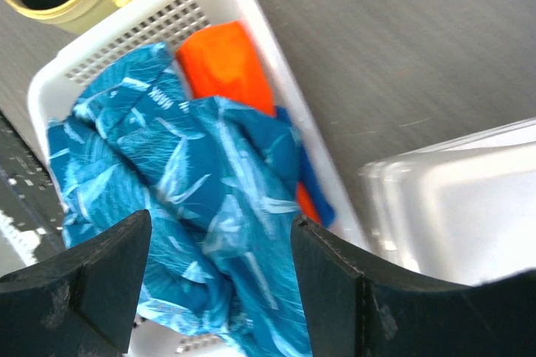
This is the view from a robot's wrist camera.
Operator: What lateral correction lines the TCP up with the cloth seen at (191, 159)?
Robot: From here, 0.025 m left.
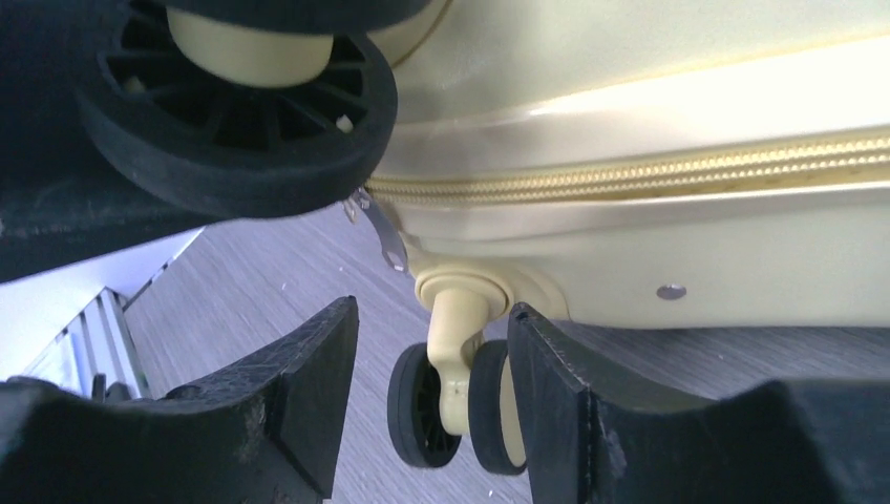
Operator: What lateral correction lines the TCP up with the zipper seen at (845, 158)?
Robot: From here, 0.102 m right.
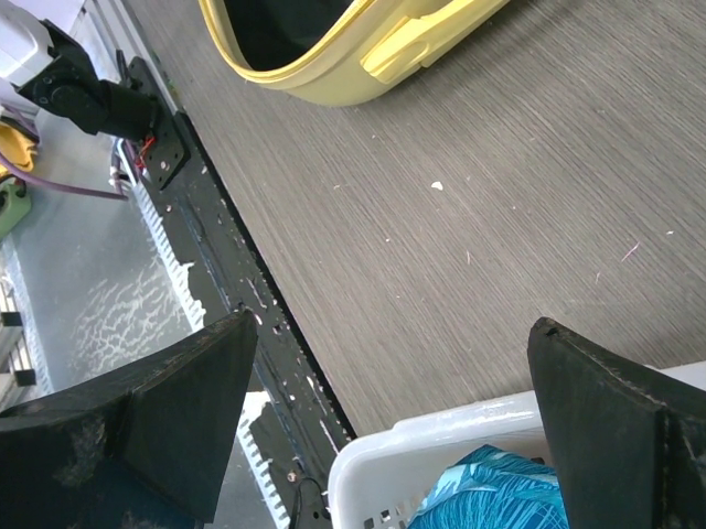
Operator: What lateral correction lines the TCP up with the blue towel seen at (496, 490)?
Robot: From here, 0.052 m right.
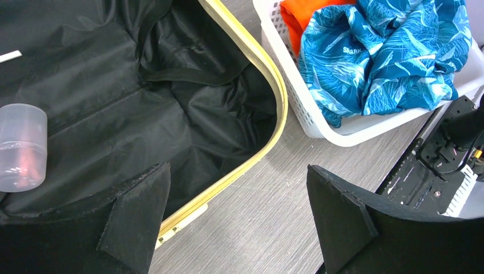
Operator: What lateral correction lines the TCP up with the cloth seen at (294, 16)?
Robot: From here, 0.080 m right.
